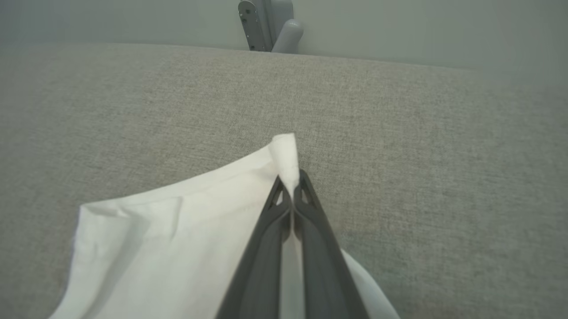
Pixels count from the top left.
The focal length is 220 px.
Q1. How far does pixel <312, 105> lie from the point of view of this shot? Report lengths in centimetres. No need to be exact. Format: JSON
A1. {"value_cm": 14}

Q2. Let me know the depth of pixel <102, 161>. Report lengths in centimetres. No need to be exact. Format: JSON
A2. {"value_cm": 12}

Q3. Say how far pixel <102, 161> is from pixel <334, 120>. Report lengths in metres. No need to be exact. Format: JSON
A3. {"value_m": 0.13}

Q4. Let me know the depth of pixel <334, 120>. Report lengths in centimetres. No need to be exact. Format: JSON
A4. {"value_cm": 13}

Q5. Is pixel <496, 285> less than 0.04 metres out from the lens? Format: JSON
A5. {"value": false}

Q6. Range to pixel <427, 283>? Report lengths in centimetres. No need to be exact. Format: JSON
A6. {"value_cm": 8}

